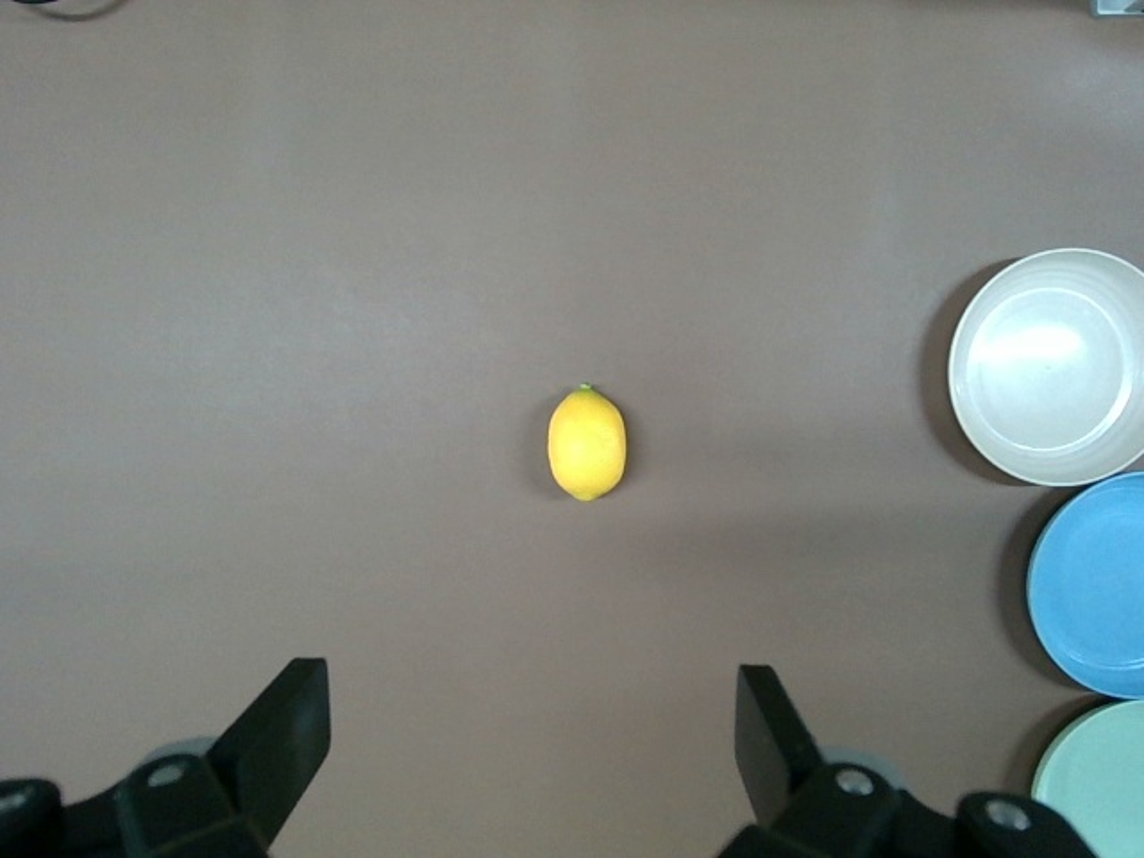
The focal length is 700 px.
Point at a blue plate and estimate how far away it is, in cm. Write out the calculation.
Position in the image: (1085, 571)
Edges: (1085, 490), (1085, 685)
Span in pixels = 685 - 490 = 195 px
True span ≈ 17.0 cm
Distance from the camera = focal length × true span / span in pixels = 700 × 17.0 / 195 = 61.0 cm
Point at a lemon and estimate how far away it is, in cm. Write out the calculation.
Position in the image: (585, 428)
Edges: (587, 385), (587, 499)
Span in pixels = 499 - 385 = 114 px
True span ≈ 9.3 cm
Distance from the camera = focal length × true span / span in pixels = 700 × 9.3 / 114 = 57.1 cm
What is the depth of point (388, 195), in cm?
57.5
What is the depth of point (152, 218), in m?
0.572
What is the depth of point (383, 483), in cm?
59.2
